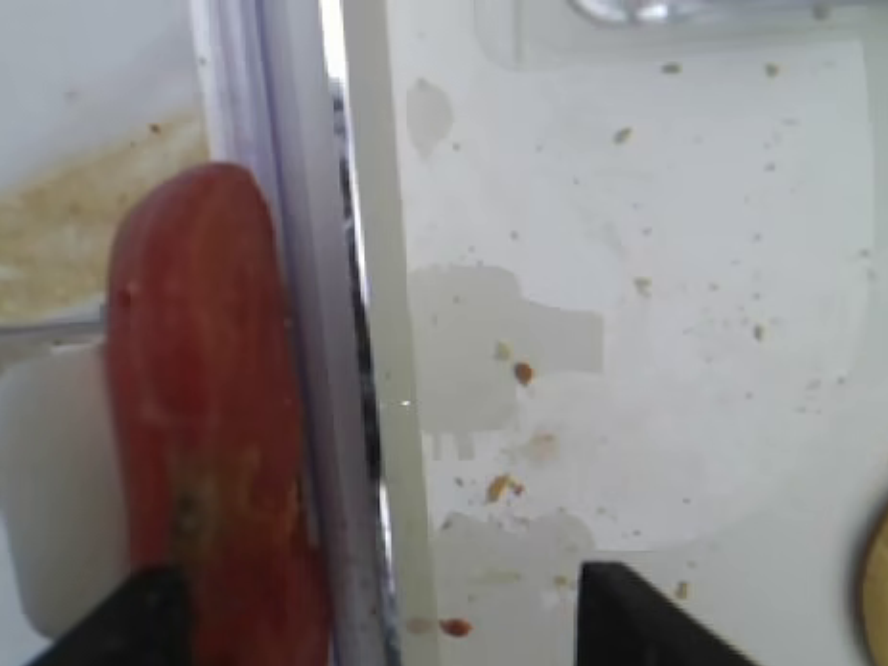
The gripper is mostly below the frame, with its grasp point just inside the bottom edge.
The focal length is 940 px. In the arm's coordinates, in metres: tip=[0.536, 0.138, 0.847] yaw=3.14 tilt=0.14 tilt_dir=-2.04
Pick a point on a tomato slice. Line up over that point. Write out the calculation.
Tomato slice: at (208, 411)
Going straight down, the gripper lands at: (359, 476)
Error right in the image ≈ -0.023 m
Error up in the image ≈ 0.026 m
Image right, in the arm's axes = (cos(yaw), sin(yaw)) = (cos(3.14), sin(3.14)) = (-1.000, 0.002)
Image up, in the arm's axes = (-sin(yaw), cos(yaw)) = (-0.002, -1.000)
Move = error right × image right + error up × image up = -0.023 × (-1.000, 0.002) + 0.026 × (-0.002, -1.000) = (0.023, -0.026) m
New position = tip + move = (0.536, 0.138) + (0.023, -0.026) = (0.559, 0.112) m
Length of the move = √(0.023² + (-0.026)²) = 0.035 m
Lined up already (within 0.02 m)? 0.035 ≥ 0.02, so no
